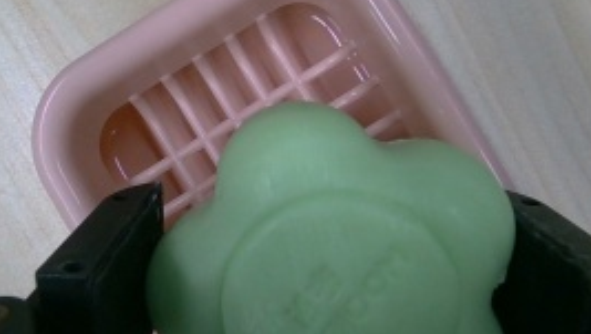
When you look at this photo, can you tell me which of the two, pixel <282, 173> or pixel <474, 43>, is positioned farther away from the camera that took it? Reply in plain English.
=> Probably pixel <474, 43>.
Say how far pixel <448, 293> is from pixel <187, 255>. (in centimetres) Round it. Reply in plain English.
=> I get 4 cm.
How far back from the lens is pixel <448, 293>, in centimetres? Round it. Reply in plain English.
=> It's about 7 cm away.
